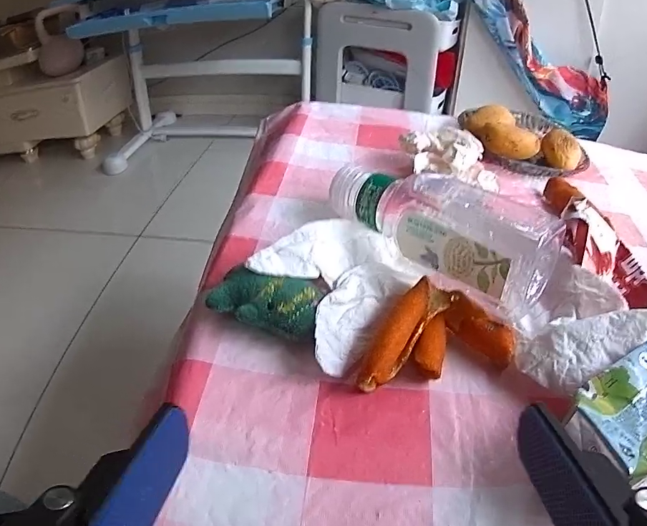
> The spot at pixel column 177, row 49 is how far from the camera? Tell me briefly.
I'd say 1367 millimetres.
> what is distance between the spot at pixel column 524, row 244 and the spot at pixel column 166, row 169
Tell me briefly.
They're about 1214 millimetres apart.
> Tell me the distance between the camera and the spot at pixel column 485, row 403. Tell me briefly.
Somewhere near 204 millimetres.
